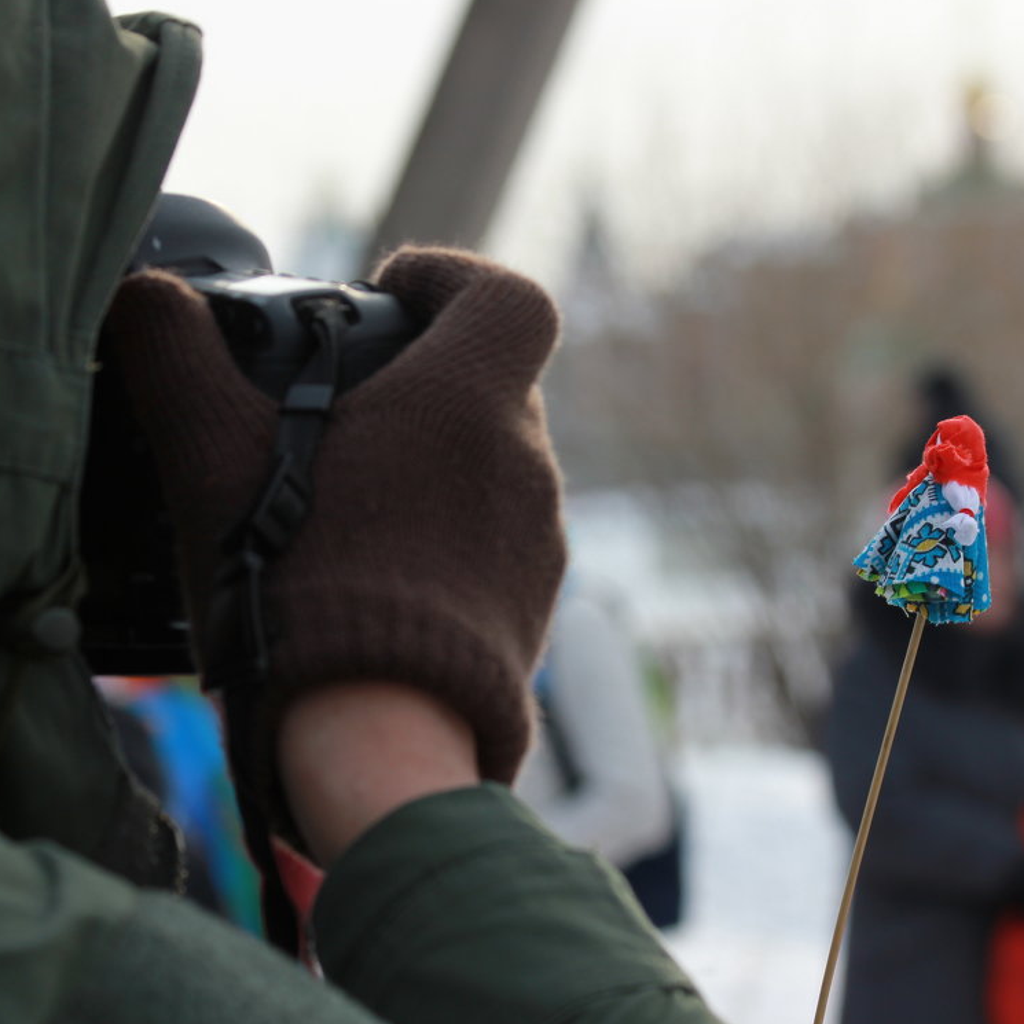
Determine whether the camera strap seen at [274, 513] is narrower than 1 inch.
yes

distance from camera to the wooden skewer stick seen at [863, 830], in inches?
29.2 inches

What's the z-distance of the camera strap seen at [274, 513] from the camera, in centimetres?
78.0 centimetres

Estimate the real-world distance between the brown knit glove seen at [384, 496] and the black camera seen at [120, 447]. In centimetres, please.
9.1 centimetres

